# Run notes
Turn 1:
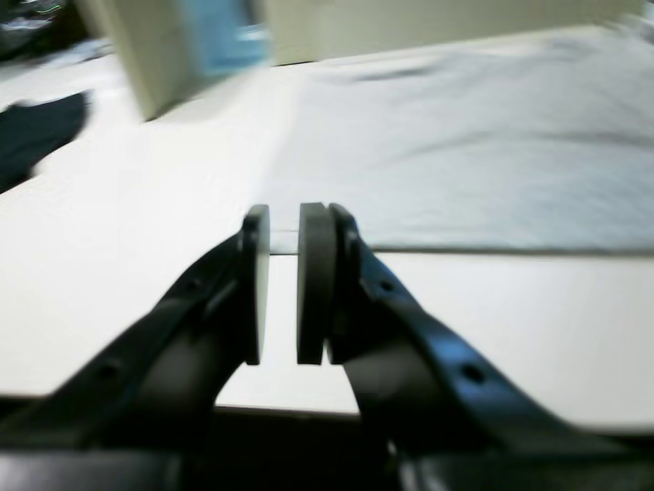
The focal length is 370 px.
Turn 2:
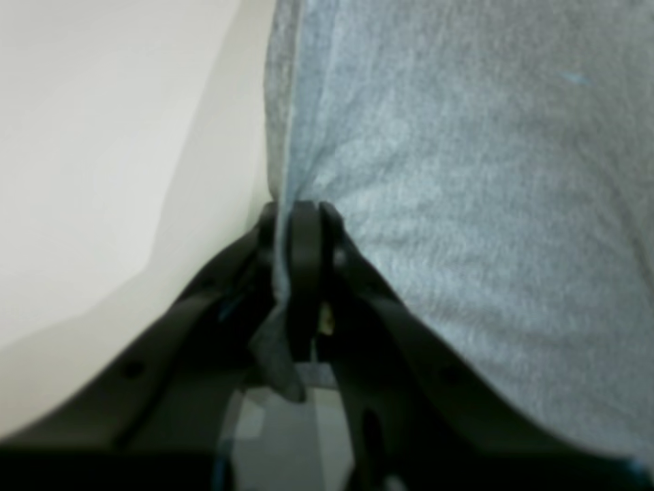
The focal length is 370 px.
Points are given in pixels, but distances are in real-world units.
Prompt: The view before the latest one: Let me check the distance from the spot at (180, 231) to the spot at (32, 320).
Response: 123 millimetres

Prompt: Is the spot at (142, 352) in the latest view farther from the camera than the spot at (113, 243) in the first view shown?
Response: no

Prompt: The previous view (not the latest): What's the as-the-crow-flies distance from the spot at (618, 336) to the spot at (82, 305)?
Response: 330 millimetres

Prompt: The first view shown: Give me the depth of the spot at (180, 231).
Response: 307 millimetres

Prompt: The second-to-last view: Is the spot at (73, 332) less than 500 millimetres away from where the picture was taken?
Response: yes

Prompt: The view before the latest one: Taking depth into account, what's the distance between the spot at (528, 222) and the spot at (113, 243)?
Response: 329 millimetres

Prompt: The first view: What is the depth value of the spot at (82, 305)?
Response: 252 millimetres

